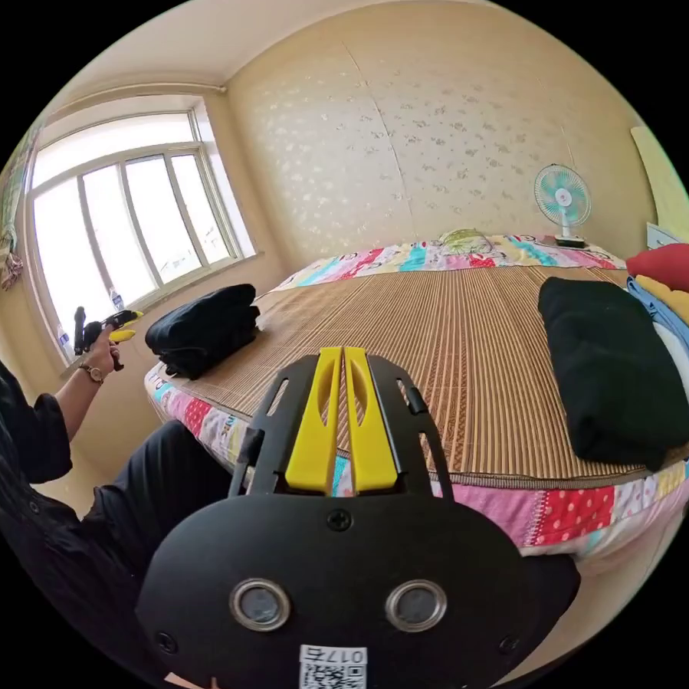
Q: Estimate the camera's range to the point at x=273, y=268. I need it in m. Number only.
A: 1.96
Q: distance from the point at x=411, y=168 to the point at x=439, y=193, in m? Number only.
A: 0.26
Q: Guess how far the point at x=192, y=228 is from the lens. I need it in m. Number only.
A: 1.42
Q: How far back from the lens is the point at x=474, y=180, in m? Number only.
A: 1.06
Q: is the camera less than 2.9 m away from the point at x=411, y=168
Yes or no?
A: Yes
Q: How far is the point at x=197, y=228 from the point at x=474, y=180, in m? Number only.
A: 2.20
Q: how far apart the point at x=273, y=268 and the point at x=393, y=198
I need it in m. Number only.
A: 1.25
